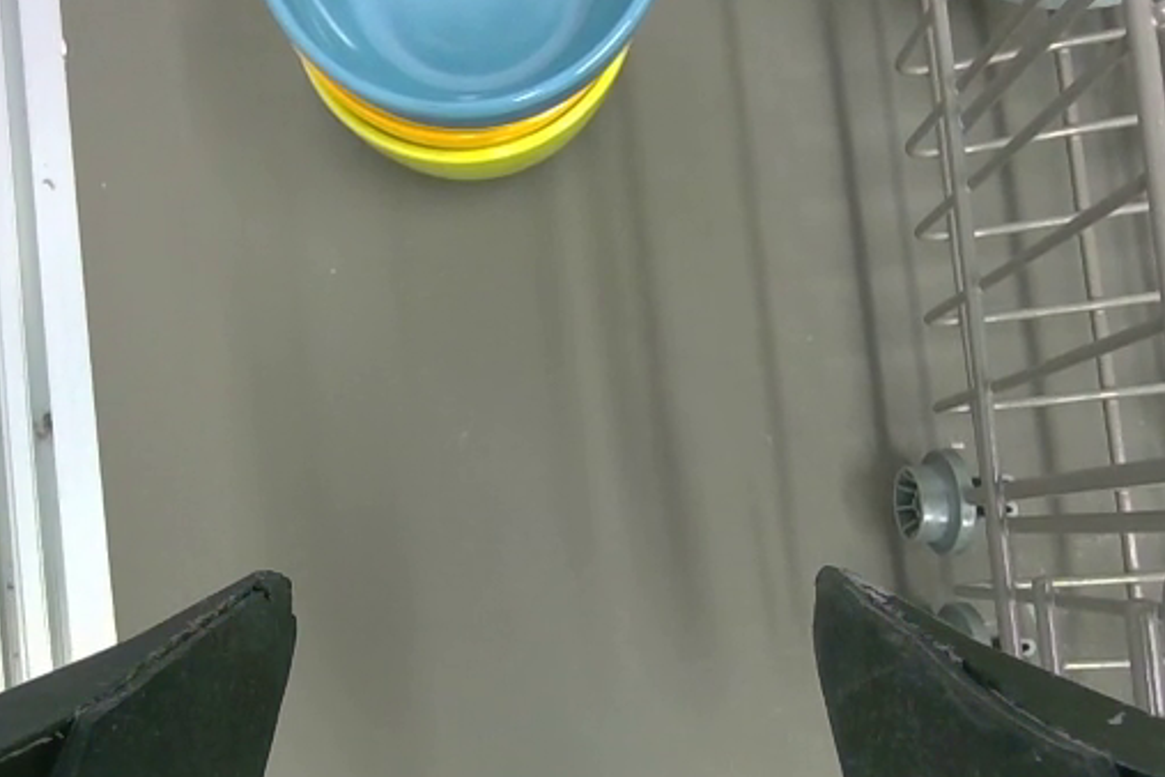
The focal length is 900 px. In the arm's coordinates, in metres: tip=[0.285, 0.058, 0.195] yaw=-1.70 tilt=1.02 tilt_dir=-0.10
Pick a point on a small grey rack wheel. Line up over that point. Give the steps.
Small grey rack wheel: at (936, 516)
Going straight down, the gripper lands at: (579, 604)
Gap right in the image ≈ 0.123 m
Gap up in the image ≈ 0.029 m
Image right, in the arm's axes = (cos(yaw), sin(yaw)) = (cos(-1.70), sin(-1.70)) = (-0.129, -0.992)
Image up, in the arm's axes = (-sin(yaw), cos(yaw)) = (0.992, -0.129)
Move = gap right * image right + gap up * image up = 0.123 * (-0.129, -0.992) + 0.029 * (0.992, -0.129) = (0.013, -0.126) m
New position = tip + move = (0.285, 0.058) + (0.013, -0.126) = (0.298, -0.068) m
Length of the move = sqrt(0.013^2 + (-0.126)^2) = 0.127 m
Lined up before the move (within 0.02 m)? 0.127 >= 0.02, so no
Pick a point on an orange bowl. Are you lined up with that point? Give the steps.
Orange bowl: at (417, 132)
Going straight down, the gripper lands at: (579, 604)
Gap right in the image ≈ -0.044 m
Gap up in the image ≈ 0.136 m
Image right, in the arm's axes = (cos(yaw), sin(yaw)) = (cos(-1.70), sin(-1.70)) = (-0.129, -0.992)
Image up, in the arm's axes = (-sin(yaw), cos(yaw)) = (0.992, -0.129)
Move = gap right * image right + gap up * image up = -0.044 * (-0.129, -0.992) + 0.136 * (0.992, -0.129) = (0.141, 0.026) m
New position = tip + move = (0.285, 0.058) + (0.141, 0.026) = (0.426, 0.084) m
Length of the move = sqrt(0.141^2 + 0.026^2) = 0.143 m
Lined up (within 0.02 m)? 0.143 >= 0.02, so no
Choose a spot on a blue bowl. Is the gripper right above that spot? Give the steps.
Blue bowl: at (463, 26)
Going straight down, the gripper lands at: (579, 604)
Gap right in the image ≈ -0.032 m
Gap up in the image ≈ 0.176 m
Image right, in the arm's axes = (cos(yaw), sin(yaw)) = (cos(-1.70), sin(-1.70)) = (-0.129, -0.992)
Image up, in the arm's axes = (-sin(yaw), cos(yaw)) = (0.992, -0.129)
Move = gap right * image right + gap up * image up = -0.032 * (-0.129, -0.992) + 0.176 * (0.992, -0.129) = (0.179, 0.009) m
New position = tip + move = (0.285, 0.058) + (0.179, 0.009) = (0.464, 0.067) m
Length of the move = sqrt(0.179^2 + 0.009^2) = 0.179 m
Lined up (within 0.02 m)? 0.179 >= 0.02, so no
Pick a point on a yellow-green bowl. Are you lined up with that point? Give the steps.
Yellow-green bowl: at (502, 159)
Going straight down, the gripper lands at: (579, 604)
Gap right in the image ≈ -0.021 m
Gap up in the image ≈ 0.137 m
Image right, in the arm's axes = (cos(yaw), sin(yaw)) = (cos(-1.70), sin(-1.70)) = (-0.129, -0.992)
Image up, in the arm's axes = (-sin(yaw), cos(yaw)) = (0.992, -0.129)
Move = gap right * image right + gap up * image up = -0.021 * (-0.129, -0.992) + 0.137 * (0.992, -0.129) = (0.139, 0.003) m
New position = tip + move = (0.285, 0.058) + (0.139, 0.003) = (0.424, 0.061) m
Length of the move = sqrt(0.139^2 + 0.003^2) = 0.139 m
Lined up (within 0.02 m)? 0.139 >= 0.02, so no
